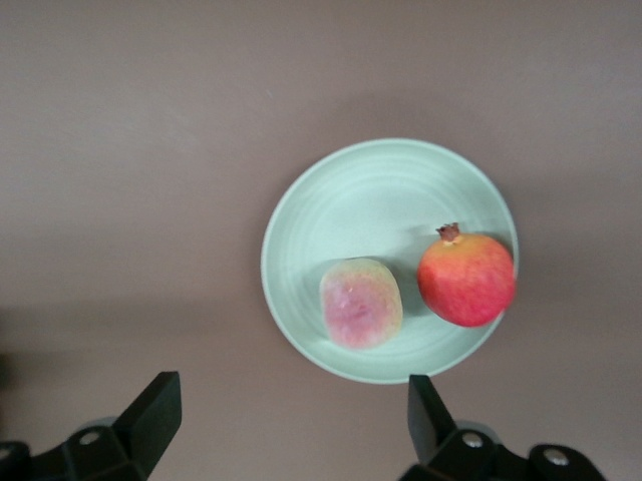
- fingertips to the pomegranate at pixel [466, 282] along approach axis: 13.3 cm
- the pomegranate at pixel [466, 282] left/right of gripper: Right
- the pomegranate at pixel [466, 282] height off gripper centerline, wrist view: Up: 1.4 cm
